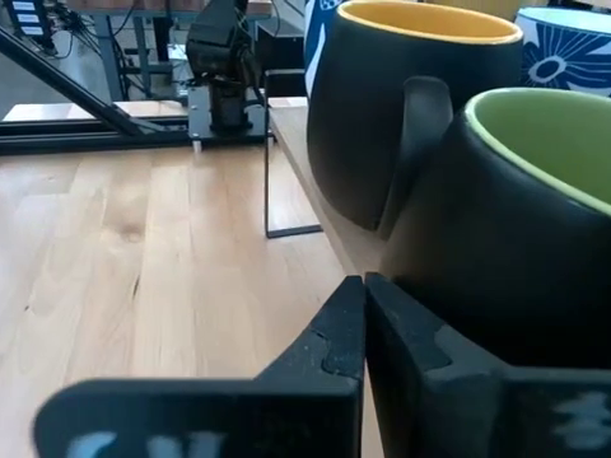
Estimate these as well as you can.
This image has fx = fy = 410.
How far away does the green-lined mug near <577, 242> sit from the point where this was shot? 7.1 centimeters
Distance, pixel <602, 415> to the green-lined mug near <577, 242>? 4.6 centimeters
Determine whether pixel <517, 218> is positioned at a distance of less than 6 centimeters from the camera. no
